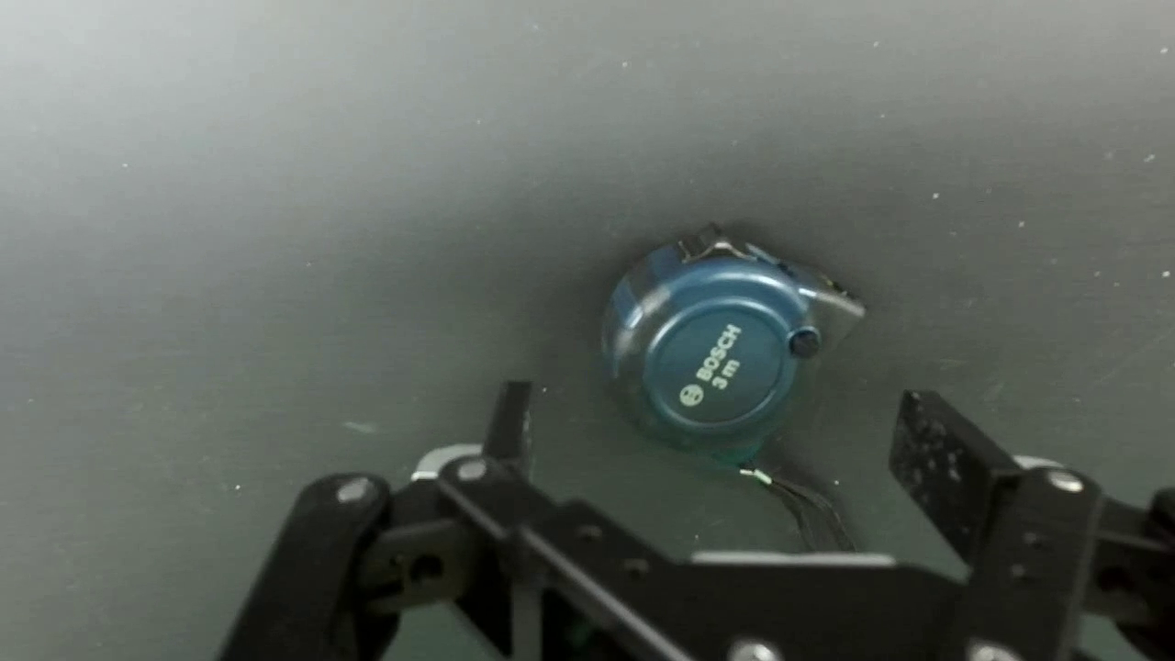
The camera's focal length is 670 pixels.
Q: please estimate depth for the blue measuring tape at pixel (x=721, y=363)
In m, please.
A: 0.186 m
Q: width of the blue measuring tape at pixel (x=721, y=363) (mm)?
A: 60 mm
